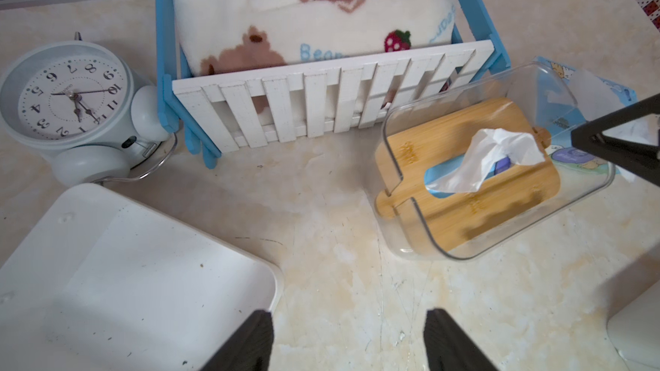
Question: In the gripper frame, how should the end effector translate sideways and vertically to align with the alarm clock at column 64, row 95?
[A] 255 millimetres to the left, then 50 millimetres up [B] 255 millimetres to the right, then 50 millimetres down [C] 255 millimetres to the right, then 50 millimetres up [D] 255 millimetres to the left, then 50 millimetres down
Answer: A

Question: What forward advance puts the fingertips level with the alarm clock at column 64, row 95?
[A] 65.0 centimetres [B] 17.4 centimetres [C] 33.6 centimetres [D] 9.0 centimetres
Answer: B

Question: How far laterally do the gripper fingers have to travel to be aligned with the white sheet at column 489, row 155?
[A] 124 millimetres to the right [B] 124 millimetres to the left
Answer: A

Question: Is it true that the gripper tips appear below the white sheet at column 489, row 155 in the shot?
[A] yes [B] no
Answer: A

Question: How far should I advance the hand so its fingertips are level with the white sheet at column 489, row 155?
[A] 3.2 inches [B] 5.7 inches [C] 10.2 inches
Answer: B

